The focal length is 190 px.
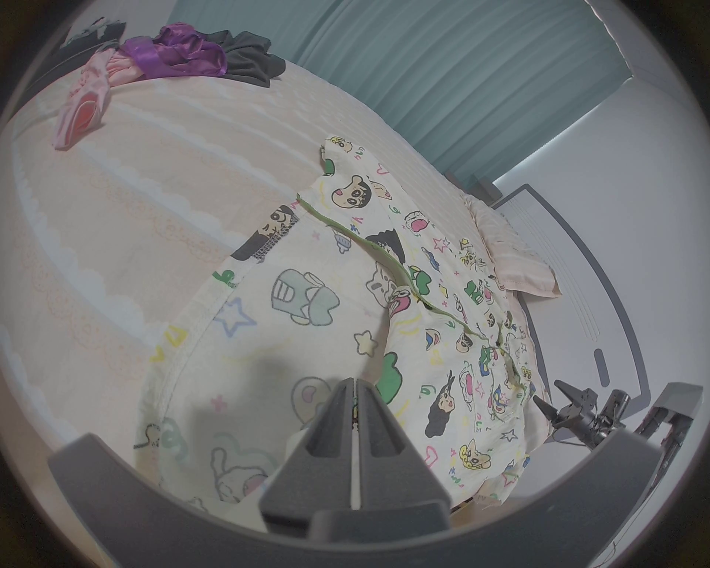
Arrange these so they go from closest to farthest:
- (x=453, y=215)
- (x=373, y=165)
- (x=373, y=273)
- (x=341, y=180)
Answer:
(x=373, y=273) → (x=341, y=180) → (x=373, y=165) → (x=453, y=215)

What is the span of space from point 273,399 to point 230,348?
0.113ft

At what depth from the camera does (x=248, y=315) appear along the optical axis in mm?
98

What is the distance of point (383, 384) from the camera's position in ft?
0.320

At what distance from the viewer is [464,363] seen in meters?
0.194

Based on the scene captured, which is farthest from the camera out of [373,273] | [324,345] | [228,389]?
[373,273]

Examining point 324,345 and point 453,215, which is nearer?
point 324,345

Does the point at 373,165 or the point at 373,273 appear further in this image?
the point at 373,165

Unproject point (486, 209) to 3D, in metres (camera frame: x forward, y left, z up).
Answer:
(0.873, -0.725, 0.406)

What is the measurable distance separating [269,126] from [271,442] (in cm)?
32.3

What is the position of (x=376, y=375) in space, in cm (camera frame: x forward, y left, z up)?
(13.0, -1.6, -6.6)

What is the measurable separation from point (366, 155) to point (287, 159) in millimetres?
148

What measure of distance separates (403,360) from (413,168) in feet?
2.154

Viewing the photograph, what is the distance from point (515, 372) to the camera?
0.262m

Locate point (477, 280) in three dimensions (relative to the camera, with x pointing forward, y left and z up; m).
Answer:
(0.333, -0.240, 0.007)

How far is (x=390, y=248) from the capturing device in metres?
0.186

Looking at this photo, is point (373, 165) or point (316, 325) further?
point (373, 165)

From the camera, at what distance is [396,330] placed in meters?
0.127

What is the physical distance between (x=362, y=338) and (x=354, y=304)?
27 mm

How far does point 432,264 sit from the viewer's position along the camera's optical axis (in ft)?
0.872

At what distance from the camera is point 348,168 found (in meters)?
0.205

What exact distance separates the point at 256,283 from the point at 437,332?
0.171 m

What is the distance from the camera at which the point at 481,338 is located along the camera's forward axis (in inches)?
10.11
